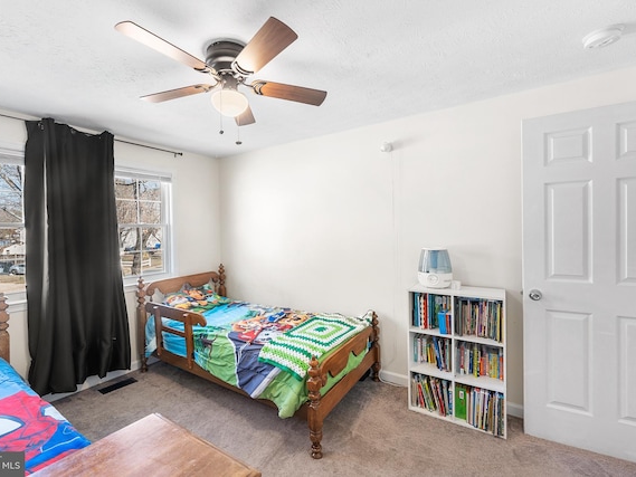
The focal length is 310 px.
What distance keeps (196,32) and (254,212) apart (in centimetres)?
233

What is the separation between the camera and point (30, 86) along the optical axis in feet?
6.30

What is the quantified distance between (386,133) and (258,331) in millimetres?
2090

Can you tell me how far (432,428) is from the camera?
220 centimetres

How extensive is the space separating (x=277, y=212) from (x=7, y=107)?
7.89ft

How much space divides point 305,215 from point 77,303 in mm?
2225

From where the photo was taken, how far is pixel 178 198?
3493 millimetres

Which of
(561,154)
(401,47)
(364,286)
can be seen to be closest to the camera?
(401,47)

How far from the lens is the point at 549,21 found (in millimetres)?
1529

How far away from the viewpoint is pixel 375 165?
9.44 feet

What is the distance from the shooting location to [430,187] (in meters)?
2.64

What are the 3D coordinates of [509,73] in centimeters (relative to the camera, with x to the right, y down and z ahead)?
(123, -107, 203)

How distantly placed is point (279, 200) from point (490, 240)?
6.92ft

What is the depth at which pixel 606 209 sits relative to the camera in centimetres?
191

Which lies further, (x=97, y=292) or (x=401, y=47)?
(x=97, y=292)

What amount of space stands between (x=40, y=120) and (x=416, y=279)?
3426 mm

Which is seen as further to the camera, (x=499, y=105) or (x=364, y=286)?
(x=364, y=286)

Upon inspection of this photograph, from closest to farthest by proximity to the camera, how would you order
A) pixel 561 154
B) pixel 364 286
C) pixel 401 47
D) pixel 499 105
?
pixel 401 47
pixel 561 154
pixel 499 105
pixel 364 286

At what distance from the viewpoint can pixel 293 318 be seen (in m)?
2.96

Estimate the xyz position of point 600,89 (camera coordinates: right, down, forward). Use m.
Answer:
(1.85, -0.98, 2.09)

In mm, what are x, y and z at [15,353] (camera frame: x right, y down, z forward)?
(-2408, 913, 2319)

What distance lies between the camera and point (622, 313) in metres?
1.88

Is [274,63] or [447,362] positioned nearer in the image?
[274,63]
